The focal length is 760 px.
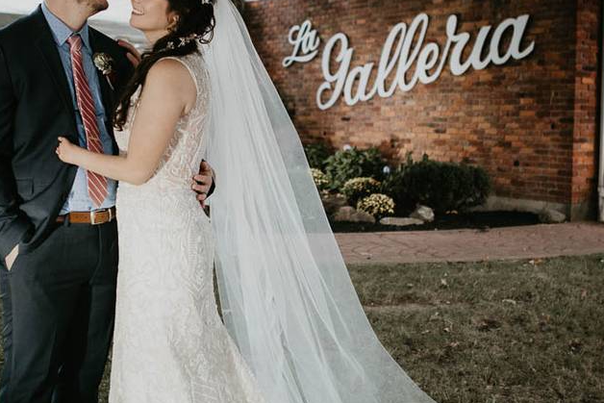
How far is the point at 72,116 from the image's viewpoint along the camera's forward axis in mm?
2896

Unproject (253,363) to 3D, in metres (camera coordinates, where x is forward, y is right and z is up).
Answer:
(3.42, -0.22, -0.72)

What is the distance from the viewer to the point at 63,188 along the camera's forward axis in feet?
9.26

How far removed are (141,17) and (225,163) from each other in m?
0.76

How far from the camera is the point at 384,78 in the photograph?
1317 cm

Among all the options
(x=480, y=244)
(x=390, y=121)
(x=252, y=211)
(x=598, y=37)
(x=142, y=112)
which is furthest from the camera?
(x=390, y=121)

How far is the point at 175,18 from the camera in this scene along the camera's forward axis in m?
2.91

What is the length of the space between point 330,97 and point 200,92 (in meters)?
11.6

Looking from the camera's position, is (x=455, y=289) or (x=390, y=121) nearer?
(x=455, y=289)

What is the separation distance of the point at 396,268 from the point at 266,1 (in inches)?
377

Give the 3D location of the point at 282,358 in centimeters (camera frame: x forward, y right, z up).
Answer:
(344, -9, -71)

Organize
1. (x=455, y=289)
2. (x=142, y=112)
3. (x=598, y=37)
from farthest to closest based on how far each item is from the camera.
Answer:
1. (x=598, y=37)
2. (x=455, y=289)
3. (x=142, y=112)

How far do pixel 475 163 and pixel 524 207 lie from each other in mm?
1090

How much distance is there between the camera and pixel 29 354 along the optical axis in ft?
9.22

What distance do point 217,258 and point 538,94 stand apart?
8.49 m

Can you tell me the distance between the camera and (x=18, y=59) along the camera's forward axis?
9.19ft

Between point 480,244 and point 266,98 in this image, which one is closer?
point 266,98

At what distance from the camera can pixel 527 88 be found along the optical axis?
10945 mm

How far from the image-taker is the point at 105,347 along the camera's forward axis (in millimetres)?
3154

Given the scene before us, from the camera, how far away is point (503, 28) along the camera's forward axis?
11.2 m

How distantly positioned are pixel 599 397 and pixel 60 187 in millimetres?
3177

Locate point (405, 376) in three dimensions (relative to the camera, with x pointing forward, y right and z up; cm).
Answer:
(359, 49, -83)

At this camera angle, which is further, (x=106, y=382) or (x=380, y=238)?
(x=380, y=238)
